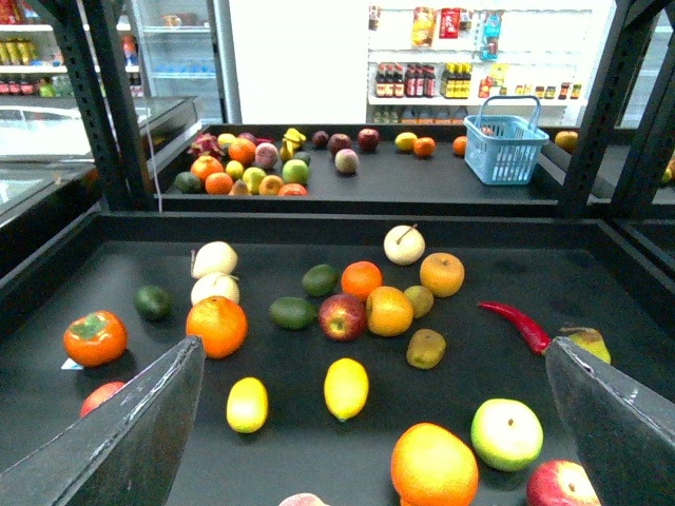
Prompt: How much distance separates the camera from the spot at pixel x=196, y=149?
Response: Depth: 139.5 cm.

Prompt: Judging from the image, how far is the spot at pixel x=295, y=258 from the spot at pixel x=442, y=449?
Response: Around 56.8 cm, point to point.

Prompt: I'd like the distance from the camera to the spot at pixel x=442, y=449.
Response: 45.0 cm from the camera.

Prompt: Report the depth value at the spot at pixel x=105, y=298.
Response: Estimated at 81.5 cm.

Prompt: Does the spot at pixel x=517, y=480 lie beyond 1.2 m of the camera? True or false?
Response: false

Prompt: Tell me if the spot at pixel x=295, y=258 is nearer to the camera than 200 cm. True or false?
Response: true

